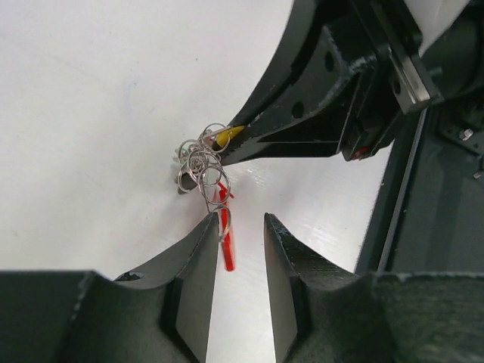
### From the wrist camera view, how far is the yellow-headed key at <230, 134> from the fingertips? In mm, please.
59mm

